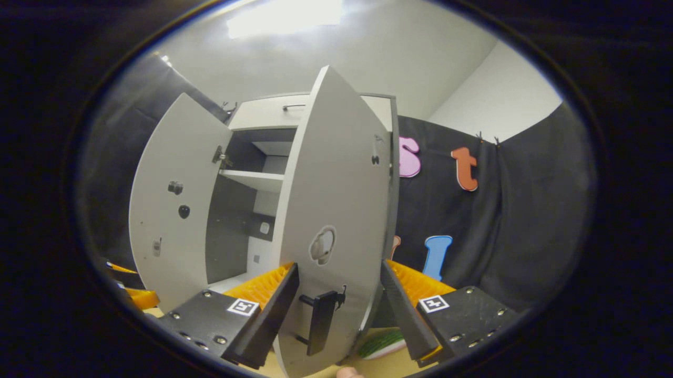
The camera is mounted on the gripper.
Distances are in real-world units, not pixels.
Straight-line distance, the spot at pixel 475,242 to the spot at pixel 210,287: 1088 mm.
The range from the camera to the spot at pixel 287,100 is 448 mm.
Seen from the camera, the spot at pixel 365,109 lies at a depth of 266 mm.
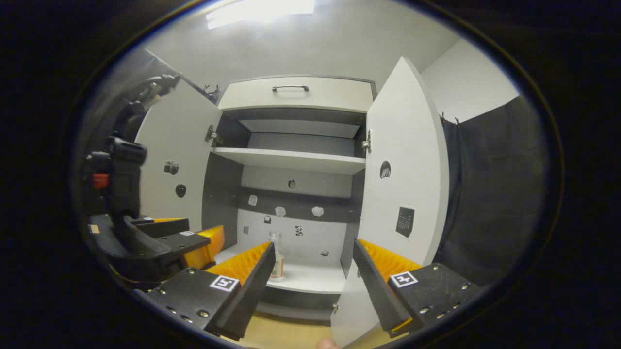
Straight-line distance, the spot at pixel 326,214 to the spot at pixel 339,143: 366 mm.
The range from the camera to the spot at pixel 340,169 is 523 mm.
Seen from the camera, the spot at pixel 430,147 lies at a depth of 130 mm.
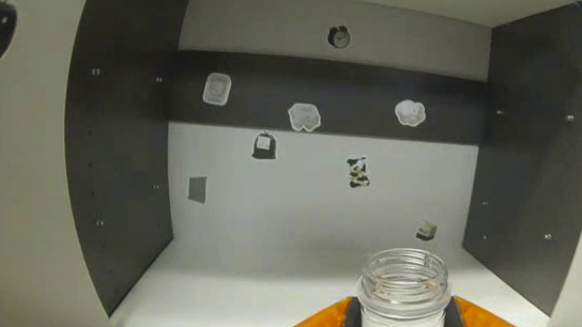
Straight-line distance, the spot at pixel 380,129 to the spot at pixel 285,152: 144 mm.
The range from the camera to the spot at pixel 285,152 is 492 mm.
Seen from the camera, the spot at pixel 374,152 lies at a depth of 492 mm.
